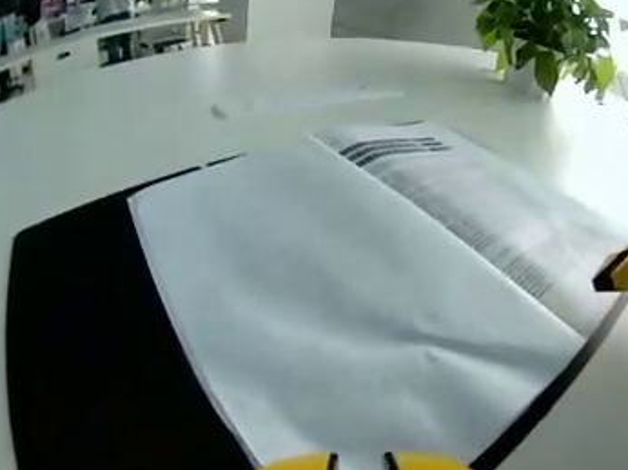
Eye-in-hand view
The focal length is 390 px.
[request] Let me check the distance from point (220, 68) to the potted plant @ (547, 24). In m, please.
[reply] That's roughly 0.679 m.
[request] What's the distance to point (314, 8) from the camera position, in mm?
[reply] The depth is 2612 mm.
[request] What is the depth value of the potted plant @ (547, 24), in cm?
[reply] Maybe 62.0 cm.
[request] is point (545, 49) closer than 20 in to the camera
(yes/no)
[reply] No.
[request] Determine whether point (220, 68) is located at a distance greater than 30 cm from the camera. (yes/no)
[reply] Yes.
